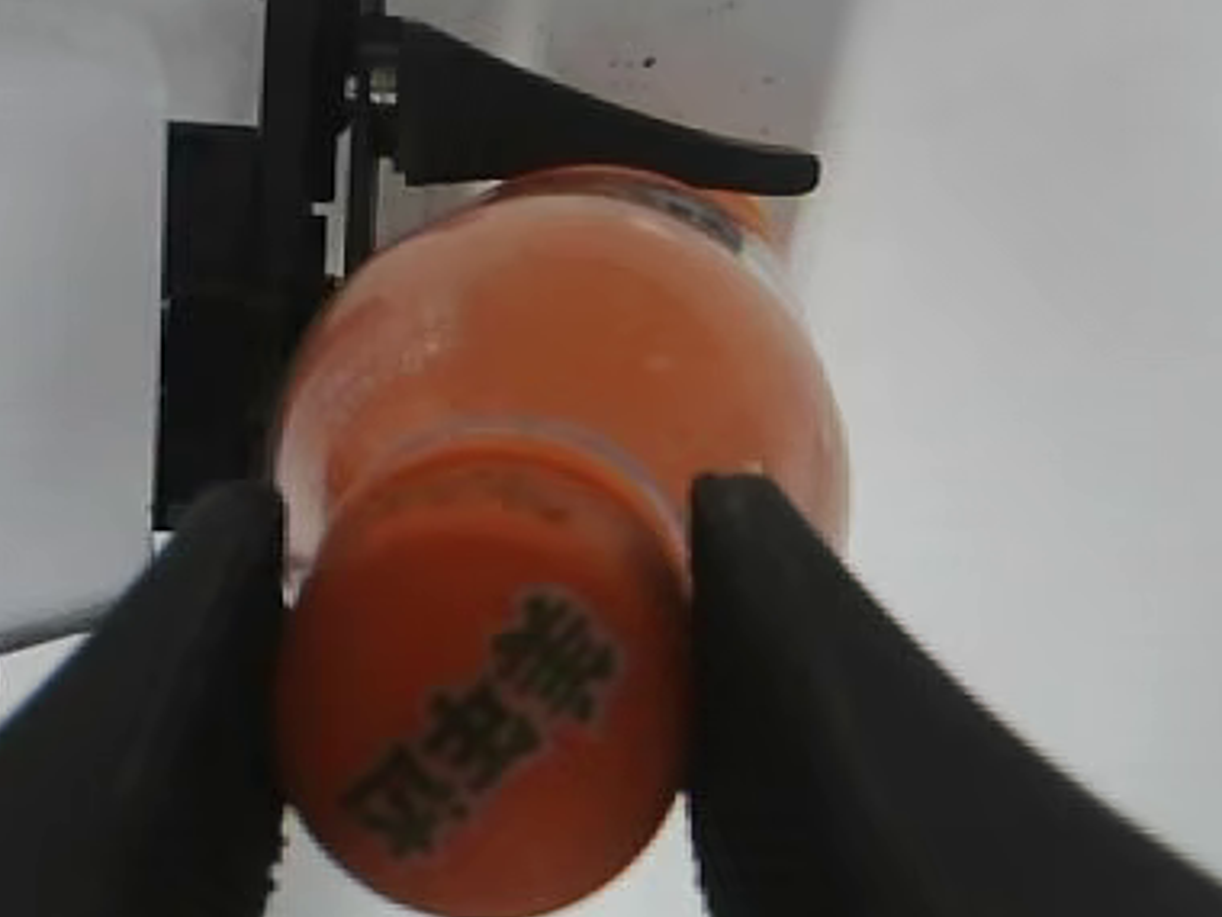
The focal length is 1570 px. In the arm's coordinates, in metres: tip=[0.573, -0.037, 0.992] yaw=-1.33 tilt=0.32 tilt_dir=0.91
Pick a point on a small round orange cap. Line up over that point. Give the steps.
Small round orange cap: pixel (487, 722)
Where the gripper would land: (494, 595)
Gap right in the picture ≈ 0.003 m
Gap up in the picture ≈ -0.002 m
Picture right, in the arm's axes = (cos(yaw), sin(yaw)) = (cos(-1.33), sin(-1.33)) = (0.238, -0.971)
Picture up, in the arm's axes = (-sin(yaw), cos(yaw)) = (0.971, 0.238)
Move = gap right * picture right + gap up * picture up = 0.003 * (0.238, -0.971) + (-0.002) * (0.971, 0.238) = (-0.001, -0.003) m
Goal = tip + move = (0.573, -0.037) + (-0.001, -0.003) = (0.572, -0.040) m
Length of the move = sqrt((-0.001)^2 + (-0.003)^2) = 0.003 m
Lined up already (within 0.02 m)? 0.003 < 0.02, so yes
